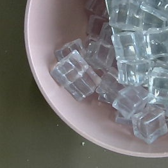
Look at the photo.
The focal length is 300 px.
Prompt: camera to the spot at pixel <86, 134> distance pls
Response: Its depth is about 23.6 cm.

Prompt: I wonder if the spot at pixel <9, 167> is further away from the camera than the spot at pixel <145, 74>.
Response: yes

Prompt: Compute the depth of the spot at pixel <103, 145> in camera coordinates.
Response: Roughly 23.5 cm.

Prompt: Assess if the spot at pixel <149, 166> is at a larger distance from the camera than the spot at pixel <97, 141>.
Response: yes

